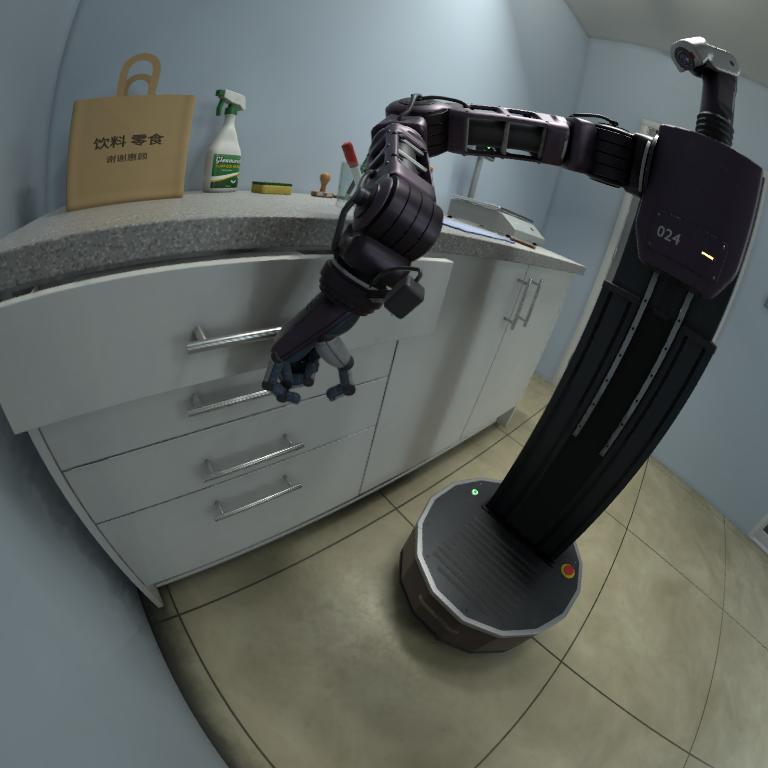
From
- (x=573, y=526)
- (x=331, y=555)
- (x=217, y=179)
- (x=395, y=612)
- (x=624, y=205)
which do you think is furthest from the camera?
(x=624, y=205)

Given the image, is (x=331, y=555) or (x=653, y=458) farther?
(x=653, y=458)

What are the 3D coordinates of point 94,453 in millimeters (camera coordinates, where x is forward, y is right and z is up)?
(354, -428, -103)

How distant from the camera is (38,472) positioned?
32.4 centimetres

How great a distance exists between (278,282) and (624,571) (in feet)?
5.12

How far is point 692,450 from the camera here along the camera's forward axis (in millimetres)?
1488

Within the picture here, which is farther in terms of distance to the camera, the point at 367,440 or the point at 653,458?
the point at 653,458

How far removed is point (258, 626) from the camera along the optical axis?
0.68 metres

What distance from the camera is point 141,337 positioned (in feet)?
0.90

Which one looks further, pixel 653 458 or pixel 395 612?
pixel 653 458

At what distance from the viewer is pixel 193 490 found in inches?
20.73

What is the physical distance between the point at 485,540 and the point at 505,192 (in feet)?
5.57

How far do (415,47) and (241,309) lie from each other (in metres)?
1.24

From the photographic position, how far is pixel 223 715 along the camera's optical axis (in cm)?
44.0

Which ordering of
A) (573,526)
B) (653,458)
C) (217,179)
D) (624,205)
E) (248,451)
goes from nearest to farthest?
1. (248,451)
2. (217,179)
3. (573,526)
4. (624,205)
5. (653,458)

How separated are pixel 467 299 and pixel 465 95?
1062 mm

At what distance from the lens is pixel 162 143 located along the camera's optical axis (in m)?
0.41

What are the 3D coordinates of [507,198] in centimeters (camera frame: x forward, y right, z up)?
(158.1, 69.2, 103.9)

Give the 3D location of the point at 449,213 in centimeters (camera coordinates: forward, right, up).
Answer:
(123.0, 26.9, 70.1)

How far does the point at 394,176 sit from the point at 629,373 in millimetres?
577

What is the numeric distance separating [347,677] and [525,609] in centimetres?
47.8

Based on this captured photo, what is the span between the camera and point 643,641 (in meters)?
0.69

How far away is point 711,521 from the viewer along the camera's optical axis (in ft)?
4.07
